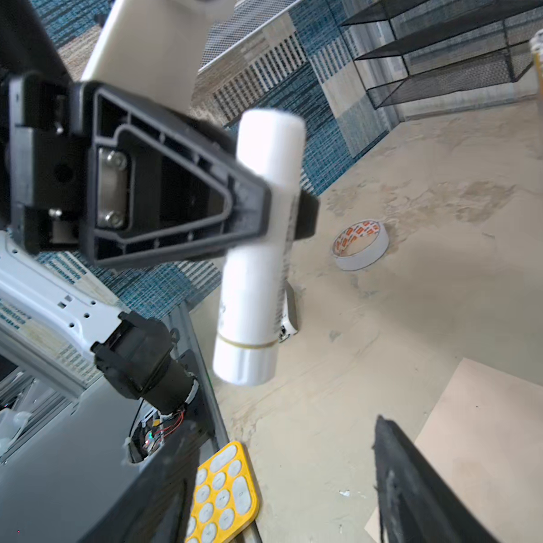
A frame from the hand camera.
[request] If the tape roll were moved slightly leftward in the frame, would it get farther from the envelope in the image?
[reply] Yes.
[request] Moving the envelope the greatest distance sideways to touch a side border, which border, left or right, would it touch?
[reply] Left.
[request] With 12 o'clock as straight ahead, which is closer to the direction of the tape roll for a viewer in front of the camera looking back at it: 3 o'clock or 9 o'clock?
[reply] 9 o'clock.
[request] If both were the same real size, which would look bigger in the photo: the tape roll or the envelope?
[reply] The envelope.
